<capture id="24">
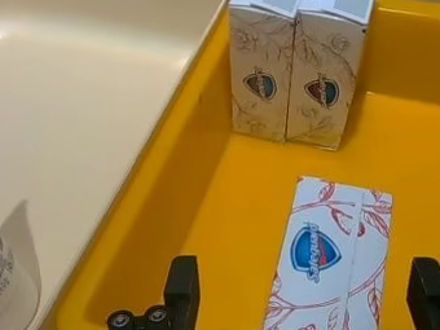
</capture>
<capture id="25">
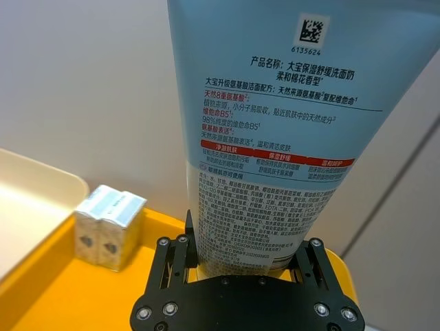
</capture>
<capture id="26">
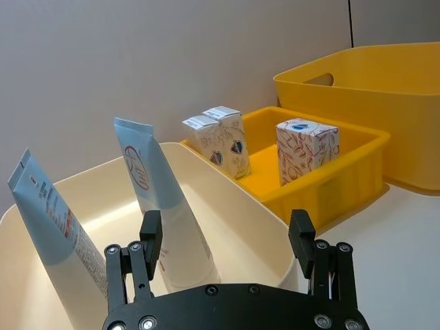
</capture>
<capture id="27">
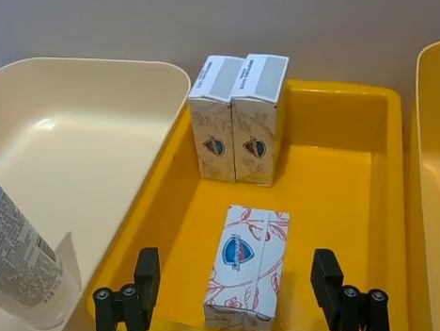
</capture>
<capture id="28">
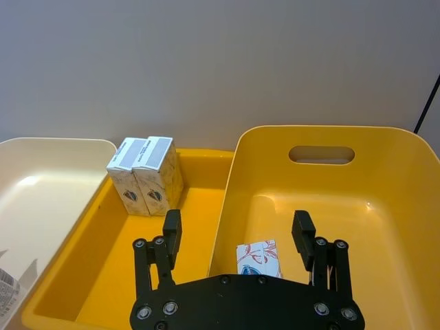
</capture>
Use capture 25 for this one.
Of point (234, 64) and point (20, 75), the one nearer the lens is point (234, 64).
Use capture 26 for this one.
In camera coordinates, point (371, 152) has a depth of 322mm.
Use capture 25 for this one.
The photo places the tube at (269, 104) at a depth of 78mm.
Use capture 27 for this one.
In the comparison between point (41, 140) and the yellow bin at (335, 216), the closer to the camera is the yellow bin at (335, 216).
